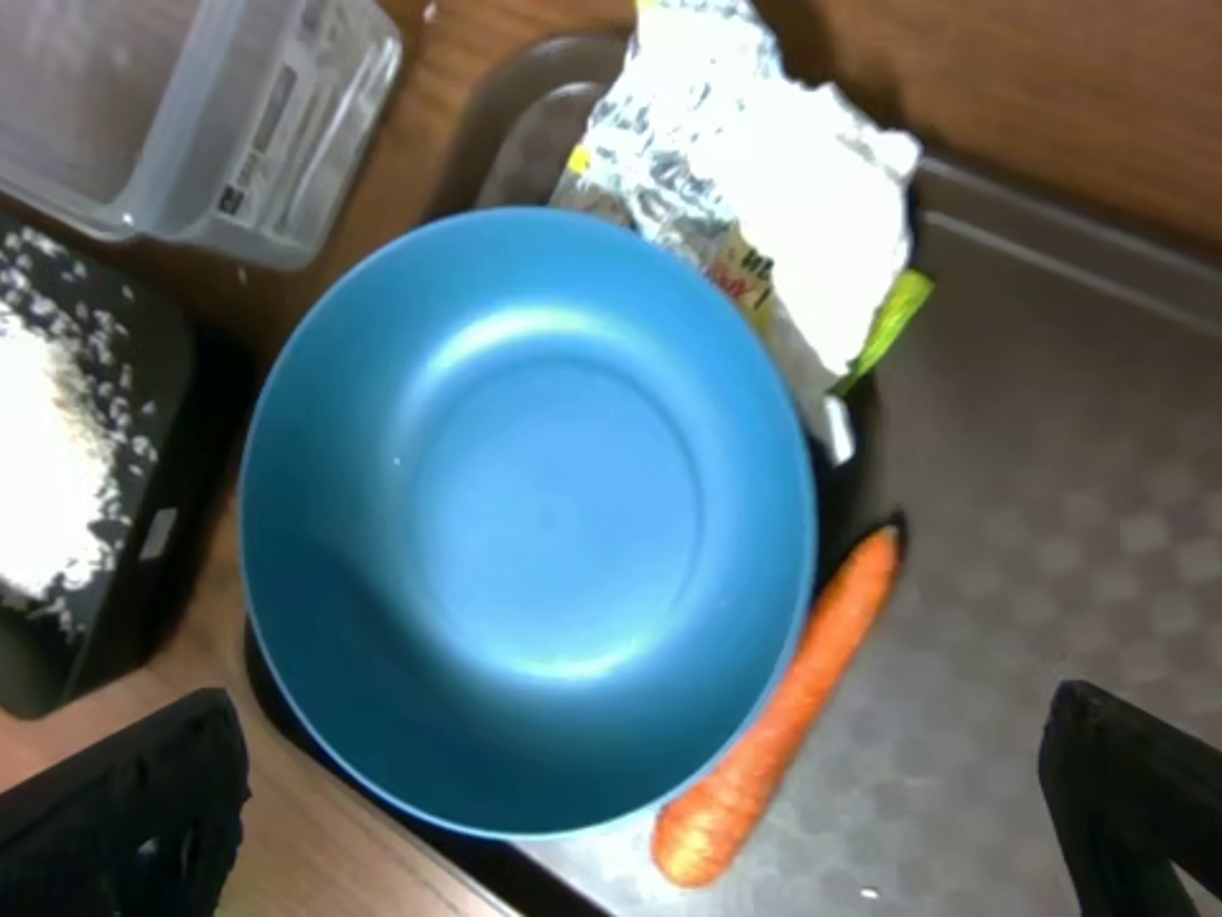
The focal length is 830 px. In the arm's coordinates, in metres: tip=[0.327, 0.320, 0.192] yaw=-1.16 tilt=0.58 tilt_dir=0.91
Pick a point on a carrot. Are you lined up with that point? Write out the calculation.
Carrot: pixel (709, 824)
Going straight down, the gripper lands at: (779, 612)
Gap right in the picture ≈ -0.025 m
Gap up in the picture ≈ -0.070 m
Picture right, in the arm's axes = (cos(yaw), sin(yaw)) = (cos(-1.16), sin(-1.16)) = (0.399, -0.917)
Picture up, in the arm's axes = (-sin(yaw), cos(yaw)) = (0.917, 0.399)
Move = gap right × picture right + gap up × picture up = -0.025 × (0.399, -0.917) + (-0.070) × (0.917, 0.399) = (-0.074, -0.005) m
Target = tip + move = (0.327, 0.320) + (-0.074, -0.005) = (0.253, 0.315) m
Length of the move = √((-0.074)² + (-0.005)²) = 0.074 m
Lined up (within 0.02 m)? 0.074 ≥ 0.02, so no
